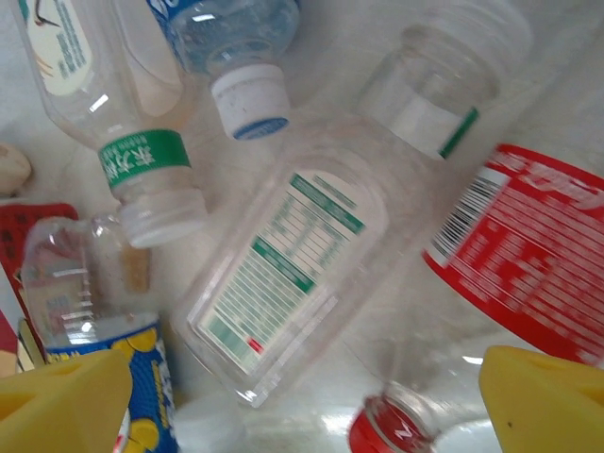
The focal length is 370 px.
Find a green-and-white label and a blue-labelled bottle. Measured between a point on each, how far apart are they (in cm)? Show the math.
Green-and-white label: pixel (139, 153), depth ≈ 16.6 cm
Blue-labelled bottle: pixel (231, 41), depth ≈ 14.5 cm
Gap in the image plane ≈ 6.0 cm
Depth gap = 16.6 − 14.5 = 2.1 cm
Total distance = √(gap in the image plane² + depth gap²) = √(6.0² + 2.1²) = 6.4 cm
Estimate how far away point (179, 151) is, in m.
0.179
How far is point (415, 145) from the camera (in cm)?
12.6
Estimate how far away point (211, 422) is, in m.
0.173
